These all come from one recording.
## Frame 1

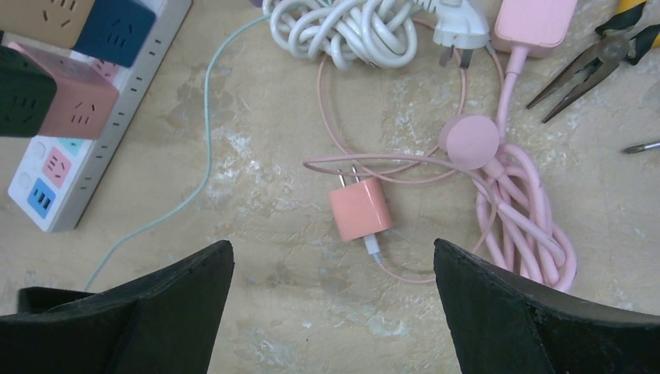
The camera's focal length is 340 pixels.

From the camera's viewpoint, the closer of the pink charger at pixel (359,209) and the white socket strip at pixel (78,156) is the pink charger.
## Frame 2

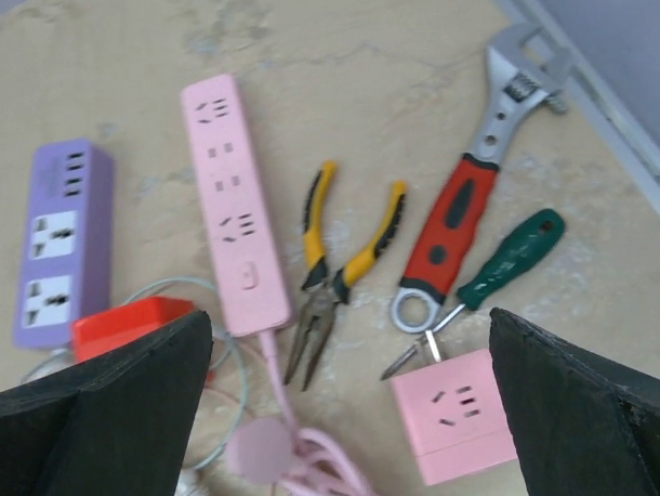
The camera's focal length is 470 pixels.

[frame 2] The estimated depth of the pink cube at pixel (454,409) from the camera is 0.25 m.
